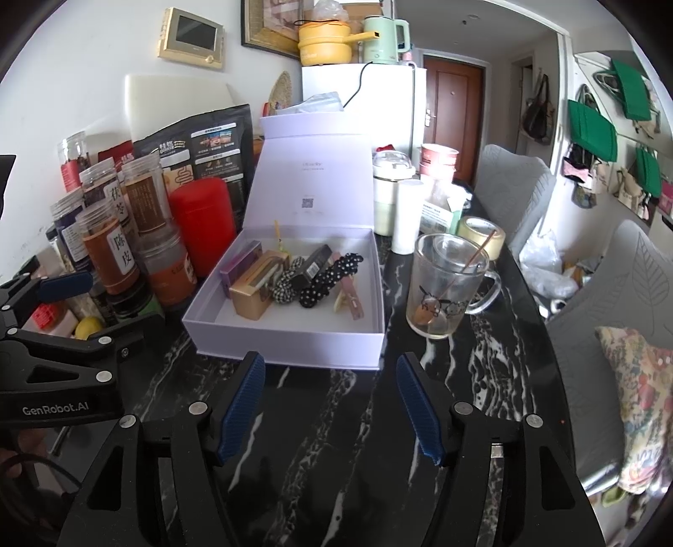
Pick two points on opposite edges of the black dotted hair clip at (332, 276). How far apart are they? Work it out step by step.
Actual span ≈ 9.9 cm
Edges: (299, 303), (359, 255)
Apparent span = √((359 − 299)² + (303 − 255)²) = 77 px
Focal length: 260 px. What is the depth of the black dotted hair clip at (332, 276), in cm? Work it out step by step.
Distance = focal length × actual span / apparent span = 260 × 9.9 / 77 = 33.4 cm
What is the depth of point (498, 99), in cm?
205.0
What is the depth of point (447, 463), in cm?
6.1
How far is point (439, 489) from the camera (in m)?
0.163
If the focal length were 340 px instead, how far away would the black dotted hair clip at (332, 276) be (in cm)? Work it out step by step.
Distance = focal length × actual span / apparent span = 340 × 9.9 / 77 = 43.7 cm
